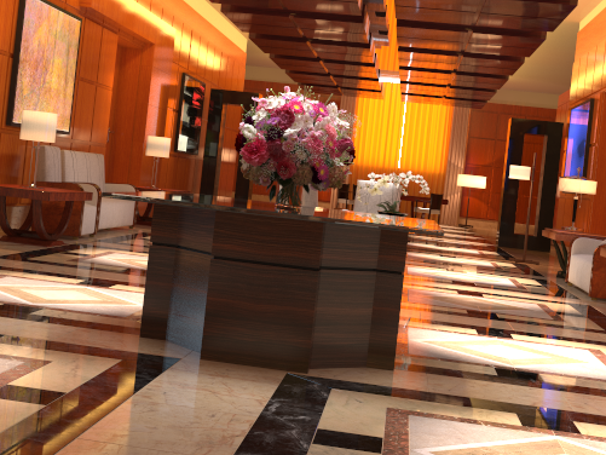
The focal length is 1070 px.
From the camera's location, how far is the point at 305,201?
9.63m

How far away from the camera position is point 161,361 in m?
4.98

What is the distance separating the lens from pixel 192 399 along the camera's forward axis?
4241mm

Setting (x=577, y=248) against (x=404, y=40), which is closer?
(x=577, y=248)

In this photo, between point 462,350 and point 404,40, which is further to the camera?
point 404,40

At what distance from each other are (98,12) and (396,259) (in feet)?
29.9

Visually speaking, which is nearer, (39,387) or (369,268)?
(39,387)

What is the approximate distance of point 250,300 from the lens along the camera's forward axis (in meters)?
5.10

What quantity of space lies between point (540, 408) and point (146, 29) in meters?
12.1

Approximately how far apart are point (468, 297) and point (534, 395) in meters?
4.63

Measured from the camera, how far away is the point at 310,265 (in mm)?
5071

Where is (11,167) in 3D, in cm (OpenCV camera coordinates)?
(-317, -65, 1148)

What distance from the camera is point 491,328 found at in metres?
7.69

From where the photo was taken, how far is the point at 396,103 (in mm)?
32351

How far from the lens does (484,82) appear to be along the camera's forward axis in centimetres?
2238

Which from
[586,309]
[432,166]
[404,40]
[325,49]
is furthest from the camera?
[432,166]

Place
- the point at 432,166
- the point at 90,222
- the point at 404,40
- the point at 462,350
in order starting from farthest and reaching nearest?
the point at 432,166, the point at 404,40, the point at 90,222, the point at 462,350

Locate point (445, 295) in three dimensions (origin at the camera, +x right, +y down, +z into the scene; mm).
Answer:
(1273, 606, 9718)

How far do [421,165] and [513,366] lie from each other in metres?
26.6

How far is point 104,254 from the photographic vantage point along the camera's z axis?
9967 mm

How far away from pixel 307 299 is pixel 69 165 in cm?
795

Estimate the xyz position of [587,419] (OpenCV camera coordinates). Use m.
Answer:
(1.24, 0.83, 4.80)

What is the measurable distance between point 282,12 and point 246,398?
1217 centimetres
